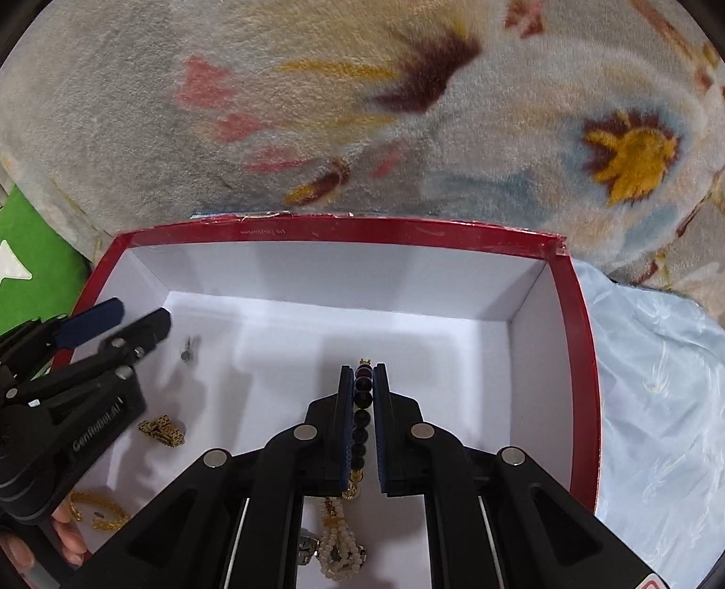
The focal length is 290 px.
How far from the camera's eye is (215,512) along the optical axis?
43 millimetres

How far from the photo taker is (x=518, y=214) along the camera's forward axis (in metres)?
0.166

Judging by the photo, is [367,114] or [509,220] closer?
[367,114]

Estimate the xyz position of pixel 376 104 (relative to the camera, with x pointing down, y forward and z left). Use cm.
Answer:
(-9.3, 12.0, -0.7)

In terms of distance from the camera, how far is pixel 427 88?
0.108 meters

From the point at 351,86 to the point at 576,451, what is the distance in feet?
0.612

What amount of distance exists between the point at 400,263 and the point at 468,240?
0.136ft

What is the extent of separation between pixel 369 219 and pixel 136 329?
0.129 metres

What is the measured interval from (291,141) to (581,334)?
176mm

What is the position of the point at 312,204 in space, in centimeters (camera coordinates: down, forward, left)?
(-6.2, 19.3, 3.4)

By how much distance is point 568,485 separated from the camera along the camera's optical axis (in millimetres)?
75

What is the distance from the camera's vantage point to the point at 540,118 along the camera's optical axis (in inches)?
4.12

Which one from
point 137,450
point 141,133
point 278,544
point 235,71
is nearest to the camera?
point 278,544

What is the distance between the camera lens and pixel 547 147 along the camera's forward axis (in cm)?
11.7

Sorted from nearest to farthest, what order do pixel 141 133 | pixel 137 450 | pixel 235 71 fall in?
pixel 235 71 < pixel 141 133 < pixel 137 450

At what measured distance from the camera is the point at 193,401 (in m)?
0.191

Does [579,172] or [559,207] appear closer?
[579,172]

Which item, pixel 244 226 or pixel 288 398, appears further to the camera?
pixel 288 398

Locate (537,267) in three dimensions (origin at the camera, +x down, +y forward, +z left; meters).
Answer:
(-0.015, 0.136, -0.093)

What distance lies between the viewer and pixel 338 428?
3.00 inches

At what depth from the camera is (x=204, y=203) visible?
212 mm

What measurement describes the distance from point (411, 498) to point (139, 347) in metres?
0.169

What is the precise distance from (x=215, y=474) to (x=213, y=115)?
0.176 m
